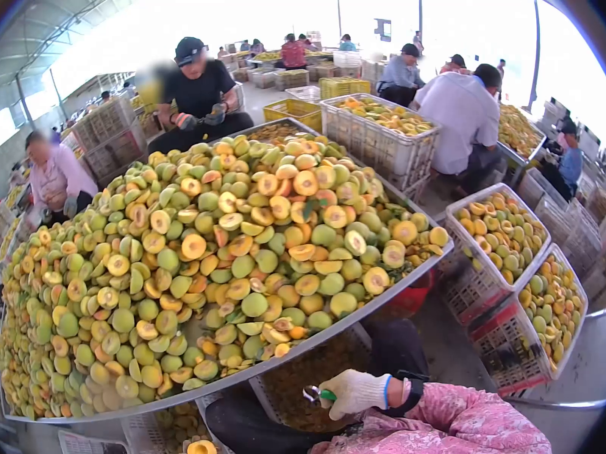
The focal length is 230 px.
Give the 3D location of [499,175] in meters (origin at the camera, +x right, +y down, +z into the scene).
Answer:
(1.636, -0.457, 1.377)

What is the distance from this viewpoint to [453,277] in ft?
2.380

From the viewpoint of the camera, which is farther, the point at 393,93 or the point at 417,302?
the point at 393,93

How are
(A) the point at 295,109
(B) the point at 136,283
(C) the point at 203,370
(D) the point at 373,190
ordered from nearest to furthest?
(C) the point at 203,370, (B) the point at 136,283, (D) the point at 373,190, (A) the point at 295,109

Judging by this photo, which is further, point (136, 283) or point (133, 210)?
point (133, 210)

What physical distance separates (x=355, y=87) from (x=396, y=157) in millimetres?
1560

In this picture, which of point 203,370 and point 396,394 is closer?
point 396,394

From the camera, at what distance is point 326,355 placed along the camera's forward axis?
2.282ft

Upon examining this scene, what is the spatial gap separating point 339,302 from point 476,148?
4.847 ft

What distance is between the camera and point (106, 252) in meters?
0.484

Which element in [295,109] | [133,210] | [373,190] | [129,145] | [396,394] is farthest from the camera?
[295,109]

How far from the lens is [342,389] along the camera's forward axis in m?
0.321

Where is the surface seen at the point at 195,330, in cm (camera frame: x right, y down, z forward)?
(-27.9, 26.7, 51.7)

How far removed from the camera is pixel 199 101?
4.093 feet

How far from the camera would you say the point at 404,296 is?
32.32 inches

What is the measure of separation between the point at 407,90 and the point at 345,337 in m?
2.530

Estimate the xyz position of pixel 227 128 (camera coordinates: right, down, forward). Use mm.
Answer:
(-413, -556, 1174)

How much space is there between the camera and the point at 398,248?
569 mm

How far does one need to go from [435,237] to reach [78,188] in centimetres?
179.1

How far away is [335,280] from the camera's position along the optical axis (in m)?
0.537

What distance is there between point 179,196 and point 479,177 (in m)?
1.799

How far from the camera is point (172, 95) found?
1.209 metres

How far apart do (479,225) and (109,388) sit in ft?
3.855
